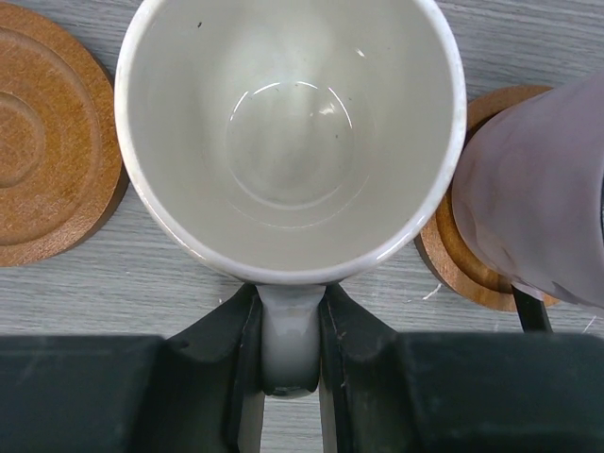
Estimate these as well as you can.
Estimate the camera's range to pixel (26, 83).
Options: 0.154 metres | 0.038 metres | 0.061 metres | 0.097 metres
0.154 metres
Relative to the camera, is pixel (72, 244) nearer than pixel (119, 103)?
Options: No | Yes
No
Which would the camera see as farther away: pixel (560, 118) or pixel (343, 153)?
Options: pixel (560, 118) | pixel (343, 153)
pixel (343, 153)
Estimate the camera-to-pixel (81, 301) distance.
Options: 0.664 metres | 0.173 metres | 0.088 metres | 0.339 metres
0.173 metres
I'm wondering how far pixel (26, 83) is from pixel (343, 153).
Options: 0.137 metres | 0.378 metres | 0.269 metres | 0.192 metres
0.137 metres
